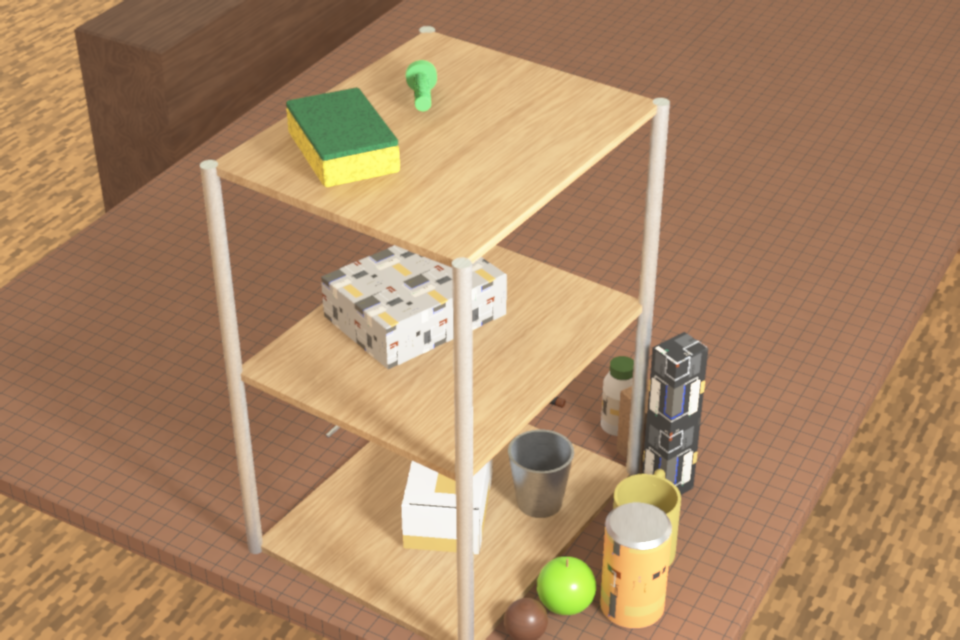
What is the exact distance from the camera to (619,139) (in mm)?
1448

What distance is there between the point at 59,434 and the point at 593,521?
643 mm

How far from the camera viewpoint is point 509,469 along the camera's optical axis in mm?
1780

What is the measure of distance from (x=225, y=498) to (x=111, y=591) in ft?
3.396

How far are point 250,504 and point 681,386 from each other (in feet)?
1.553

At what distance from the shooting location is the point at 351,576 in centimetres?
164.5

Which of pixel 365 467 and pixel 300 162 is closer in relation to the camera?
pixel 300 162

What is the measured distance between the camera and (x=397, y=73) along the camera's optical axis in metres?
1.547

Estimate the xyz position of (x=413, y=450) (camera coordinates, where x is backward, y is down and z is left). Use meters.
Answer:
(-1.448, 0.122, 0.062)

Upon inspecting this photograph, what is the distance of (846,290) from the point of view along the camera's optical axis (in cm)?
208.0

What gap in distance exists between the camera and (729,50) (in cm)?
265.3

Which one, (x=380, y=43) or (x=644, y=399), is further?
(x=380, y=43)

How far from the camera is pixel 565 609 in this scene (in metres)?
1.585

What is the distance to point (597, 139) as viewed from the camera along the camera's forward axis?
4.723 ft

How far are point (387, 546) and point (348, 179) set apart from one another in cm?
48.0

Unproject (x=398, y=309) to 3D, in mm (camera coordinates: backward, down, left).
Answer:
(-1540, -10, 81)

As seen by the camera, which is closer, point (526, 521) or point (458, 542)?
point (458, 542)
